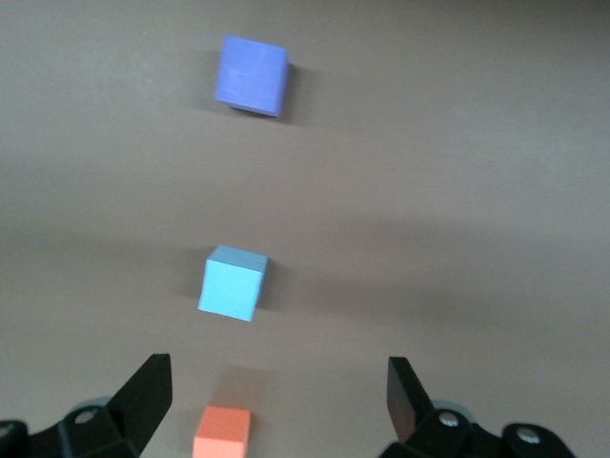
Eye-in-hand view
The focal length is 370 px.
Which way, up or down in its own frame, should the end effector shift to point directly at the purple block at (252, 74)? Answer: up
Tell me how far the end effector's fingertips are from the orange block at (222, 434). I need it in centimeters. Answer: 37 cm
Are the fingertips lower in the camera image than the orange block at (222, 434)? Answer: no
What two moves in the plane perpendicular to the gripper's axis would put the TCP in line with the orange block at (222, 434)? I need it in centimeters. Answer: left: 9 cm and down: 23 cm
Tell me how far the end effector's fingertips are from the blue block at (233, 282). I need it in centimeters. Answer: 25 cm
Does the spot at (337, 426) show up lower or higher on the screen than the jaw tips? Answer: lower
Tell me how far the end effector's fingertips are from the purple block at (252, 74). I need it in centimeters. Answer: 30 cm
